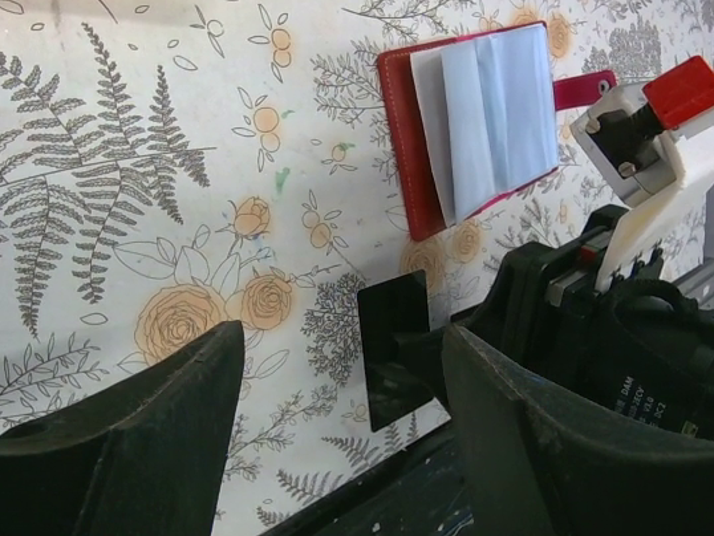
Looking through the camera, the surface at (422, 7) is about 28.6 centimeters away.
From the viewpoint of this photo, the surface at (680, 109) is 16.5 centimeters away.
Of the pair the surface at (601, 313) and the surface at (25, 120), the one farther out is the surface at (601, 313).
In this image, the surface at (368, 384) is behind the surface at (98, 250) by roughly 9.8 centimeters.
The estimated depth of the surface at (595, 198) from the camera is 43.7 centimeters.
